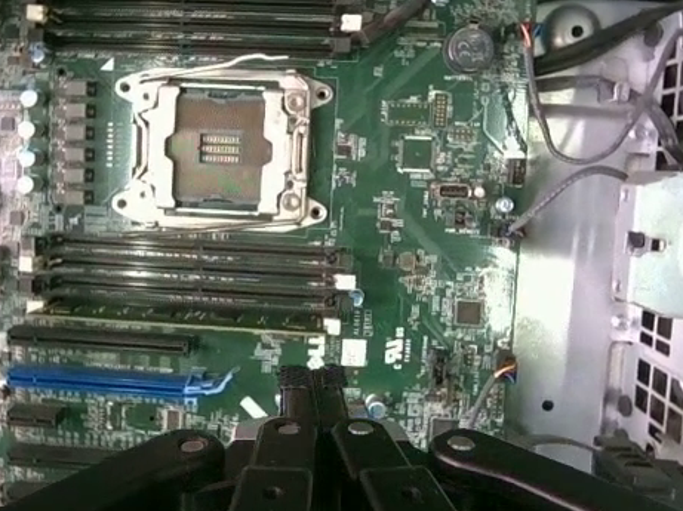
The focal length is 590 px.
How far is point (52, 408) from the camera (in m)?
0.292
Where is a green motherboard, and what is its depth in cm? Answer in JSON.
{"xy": [221, 191], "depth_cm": 27.9}
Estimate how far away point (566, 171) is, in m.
0.278
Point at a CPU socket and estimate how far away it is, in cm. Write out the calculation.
Pixel: (221, 135)
Opposite edges: (136, 145), (309, 152)
Apparent size = √((309 − 136)² + (152 − 145)²) = 173 px
Physical size ≈ 8.3 cm
Distance from the camera = focal length × physical size ÷ apparent size = 590 × 8.3 ÷ 173 = 28.3 cm
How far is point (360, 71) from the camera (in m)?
0.274
